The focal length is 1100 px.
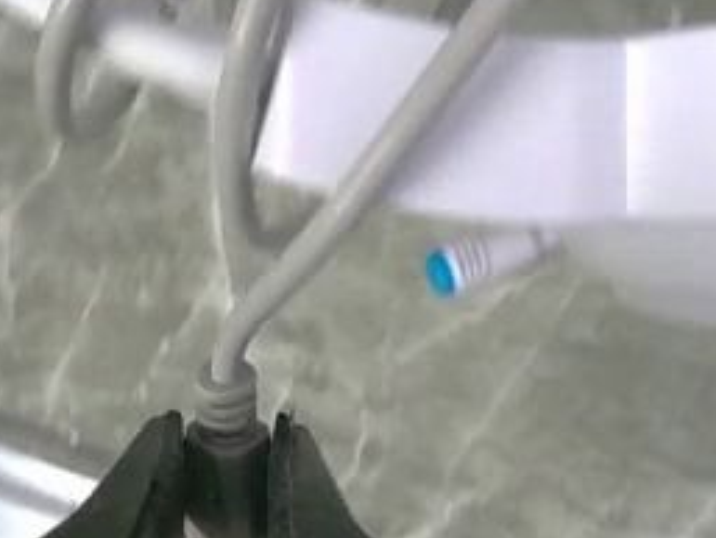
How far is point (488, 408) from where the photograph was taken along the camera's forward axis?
0.260 m

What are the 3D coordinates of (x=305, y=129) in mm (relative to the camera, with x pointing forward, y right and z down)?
(113, -6, -14)

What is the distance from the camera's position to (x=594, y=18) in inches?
8.80

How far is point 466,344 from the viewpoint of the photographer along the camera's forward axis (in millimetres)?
257

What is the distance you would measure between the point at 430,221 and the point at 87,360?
11.3 cm

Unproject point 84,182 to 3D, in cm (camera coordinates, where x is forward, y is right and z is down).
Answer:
(28.5, -7.2, -2.3)

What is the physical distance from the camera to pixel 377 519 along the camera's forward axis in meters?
0.283

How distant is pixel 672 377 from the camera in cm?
24.1

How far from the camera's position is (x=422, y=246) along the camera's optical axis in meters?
0.254

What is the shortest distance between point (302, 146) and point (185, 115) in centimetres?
15.9

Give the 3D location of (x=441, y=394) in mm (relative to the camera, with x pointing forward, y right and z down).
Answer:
(264, 20, 30)

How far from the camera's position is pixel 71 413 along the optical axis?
0.314 m

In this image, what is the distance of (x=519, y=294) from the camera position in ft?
0.814

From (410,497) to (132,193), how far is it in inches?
4.14

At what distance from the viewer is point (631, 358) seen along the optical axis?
24.3cm
